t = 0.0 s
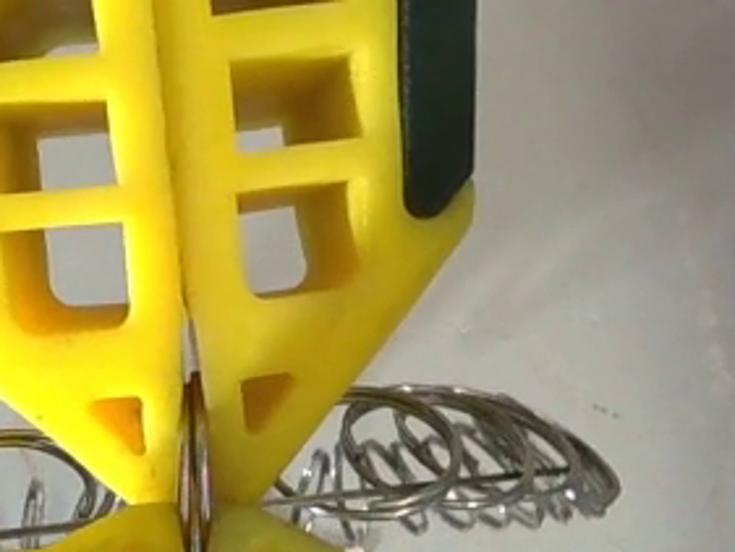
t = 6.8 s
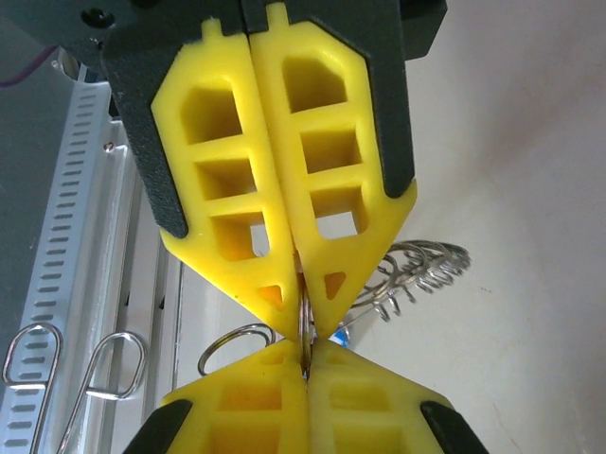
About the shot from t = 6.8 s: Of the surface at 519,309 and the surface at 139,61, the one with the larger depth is the surface at 519,309.
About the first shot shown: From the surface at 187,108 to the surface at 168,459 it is 0.03m.
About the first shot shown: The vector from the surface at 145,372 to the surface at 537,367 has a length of 0.21m.
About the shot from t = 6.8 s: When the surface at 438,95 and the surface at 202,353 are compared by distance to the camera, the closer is the surface at 202,353.
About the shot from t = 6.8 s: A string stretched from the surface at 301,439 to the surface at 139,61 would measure 0.07m.
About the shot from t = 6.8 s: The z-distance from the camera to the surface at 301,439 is 0.05m.
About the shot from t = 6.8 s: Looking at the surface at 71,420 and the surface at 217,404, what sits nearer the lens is the surface at 217,404.
